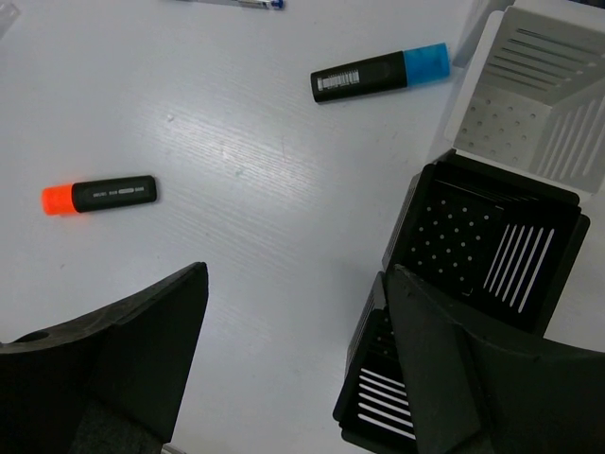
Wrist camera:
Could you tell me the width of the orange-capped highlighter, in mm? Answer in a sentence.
The span of the orange-capped highlighter from edge to edge is 25 millimeters.
